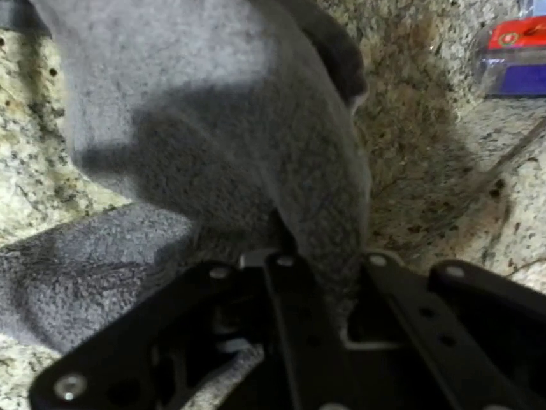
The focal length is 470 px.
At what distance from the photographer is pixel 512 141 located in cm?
47.1

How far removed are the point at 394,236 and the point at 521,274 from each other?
11.8 cm

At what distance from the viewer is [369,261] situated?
0.14 m

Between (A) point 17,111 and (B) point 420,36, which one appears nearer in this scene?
(A) point 17,111

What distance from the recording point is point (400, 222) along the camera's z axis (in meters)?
0.45

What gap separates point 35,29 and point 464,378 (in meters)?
0.29

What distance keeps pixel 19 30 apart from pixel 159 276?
0.20 metres

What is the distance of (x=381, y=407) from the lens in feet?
0.27

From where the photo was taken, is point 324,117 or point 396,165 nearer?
point 324,117

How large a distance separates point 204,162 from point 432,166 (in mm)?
365

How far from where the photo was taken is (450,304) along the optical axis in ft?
0.40

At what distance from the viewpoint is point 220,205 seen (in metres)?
0.17

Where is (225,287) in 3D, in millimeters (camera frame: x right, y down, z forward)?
(-12, 21, 118)

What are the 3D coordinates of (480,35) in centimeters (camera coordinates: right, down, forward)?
(21.1, -17.5, 50.4)

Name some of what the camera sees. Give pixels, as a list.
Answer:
- grey towel (169, 57)

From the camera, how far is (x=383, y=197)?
48.0cm

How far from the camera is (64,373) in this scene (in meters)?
0.08

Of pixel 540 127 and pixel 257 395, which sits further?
pixel 540 127
